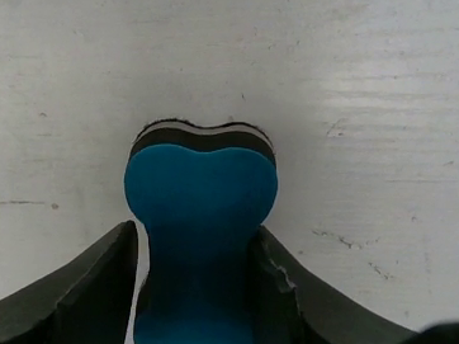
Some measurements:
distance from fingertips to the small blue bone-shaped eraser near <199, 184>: 1.4 in.
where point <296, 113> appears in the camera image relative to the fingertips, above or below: Above.
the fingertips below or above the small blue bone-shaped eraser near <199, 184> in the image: Below.
